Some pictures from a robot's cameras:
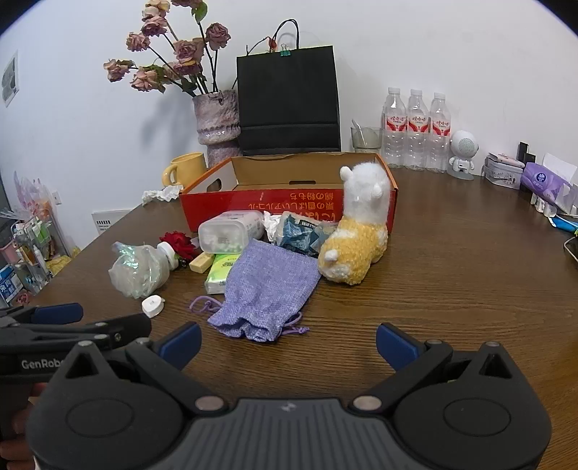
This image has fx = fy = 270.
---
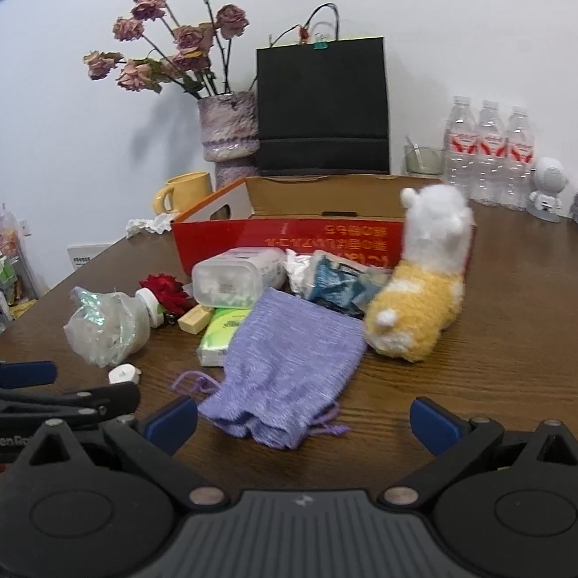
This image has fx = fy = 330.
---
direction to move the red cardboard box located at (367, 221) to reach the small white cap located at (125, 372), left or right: left
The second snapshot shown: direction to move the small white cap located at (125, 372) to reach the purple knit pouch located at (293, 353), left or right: right
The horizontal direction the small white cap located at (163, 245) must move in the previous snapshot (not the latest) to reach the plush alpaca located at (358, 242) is right.
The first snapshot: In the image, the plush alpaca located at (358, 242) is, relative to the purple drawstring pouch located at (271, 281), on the right.
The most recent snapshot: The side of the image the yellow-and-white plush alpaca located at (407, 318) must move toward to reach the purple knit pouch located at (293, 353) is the left.
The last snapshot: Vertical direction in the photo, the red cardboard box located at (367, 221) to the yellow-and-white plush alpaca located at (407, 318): down.
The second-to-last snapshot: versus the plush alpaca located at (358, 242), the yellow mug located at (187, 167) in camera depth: farther
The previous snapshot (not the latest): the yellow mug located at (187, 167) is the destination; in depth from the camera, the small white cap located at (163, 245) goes farther
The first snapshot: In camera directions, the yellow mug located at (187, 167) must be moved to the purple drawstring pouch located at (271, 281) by 9.8in to the right, 10.6in down and 13.8in back.
